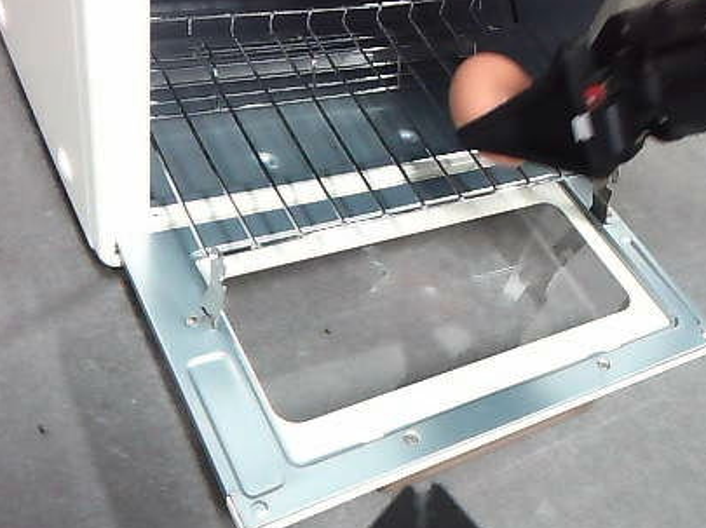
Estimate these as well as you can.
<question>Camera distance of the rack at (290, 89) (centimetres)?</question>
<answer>Around 52.4cm</answer>
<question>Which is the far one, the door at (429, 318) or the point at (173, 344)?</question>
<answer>The door at (429, 318)</answer>
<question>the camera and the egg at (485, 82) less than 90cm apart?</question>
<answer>Yes</answer>
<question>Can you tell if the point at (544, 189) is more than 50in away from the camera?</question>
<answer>No</answer>
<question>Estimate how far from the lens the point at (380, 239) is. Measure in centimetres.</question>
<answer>Around 47.6cm</answer>
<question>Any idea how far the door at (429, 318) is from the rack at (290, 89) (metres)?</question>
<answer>Around 0.178m</answer>
